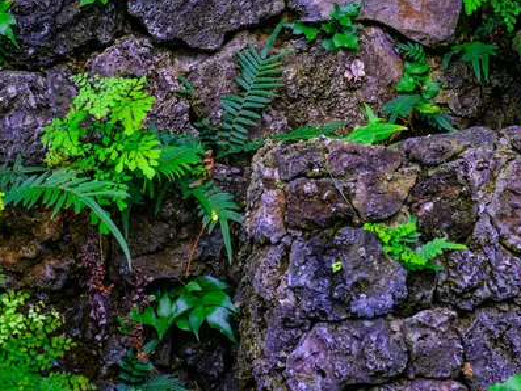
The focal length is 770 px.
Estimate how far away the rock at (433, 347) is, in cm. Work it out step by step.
Endpoints: (436, 307), (436, 379)
Physical size ≈ 30.0 cm
Size in the image = 379 - 307 = 72 px
Depth = focal length * physical size / size in the image = 770 * 30.0 / 72 = 320.8 cm
